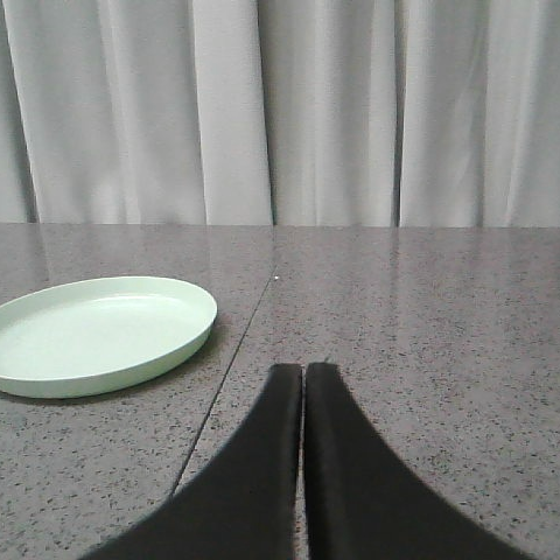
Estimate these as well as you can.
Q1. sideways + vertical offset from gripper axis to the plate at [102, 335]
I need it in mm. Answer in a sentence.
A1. The sideways and vertical offset from the gripper's axis to the plate at [102, 335] is 162 mm to the left and 153 mm down.

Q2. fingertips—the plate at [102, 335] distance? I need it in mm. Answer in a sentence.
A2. The plate at [102, 335] sits 381 mm from the gripper's fingertips.

